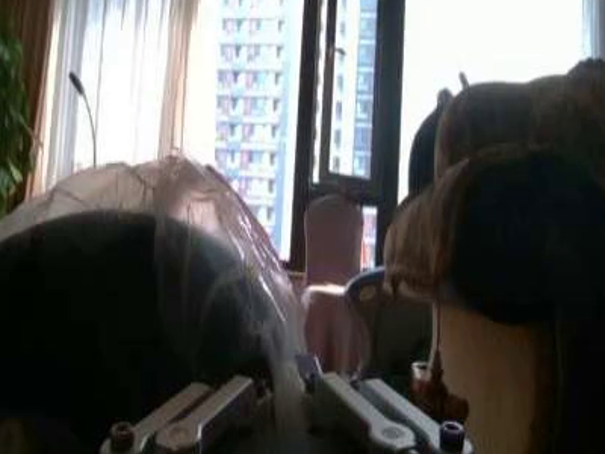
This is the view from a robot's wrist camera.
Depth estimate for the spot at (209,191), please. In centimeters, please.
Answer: The spot at (209,191) sits 25.3 cm from the camera.
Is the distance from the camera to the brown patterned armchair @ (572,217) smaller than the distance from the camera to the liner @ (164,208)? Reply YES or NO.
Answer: NO
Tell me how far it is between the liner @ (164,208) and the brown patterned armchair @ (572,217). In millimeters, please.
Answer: The liner @ (164,208) and the brown patterned armchair @ (572,217) are 746 mm apart.
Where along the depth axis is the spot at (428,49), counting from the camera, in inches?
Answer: The camera is separated from the spot at (428,49) by 143.8 in.
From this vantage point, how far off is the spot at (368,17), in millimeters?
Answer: From the viewpoint of this photo, the spot at (368,17) is 3627 mm away.
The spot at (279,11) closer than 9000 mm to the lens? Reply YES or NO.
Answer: YES
